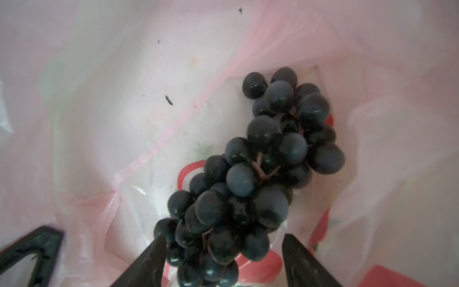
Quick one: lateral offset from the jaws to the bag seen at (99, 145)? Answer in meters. Close to 0.137 meters to the left.
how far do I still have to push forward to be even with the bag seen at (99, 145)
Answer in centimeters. Close to 10.3 centimeters.
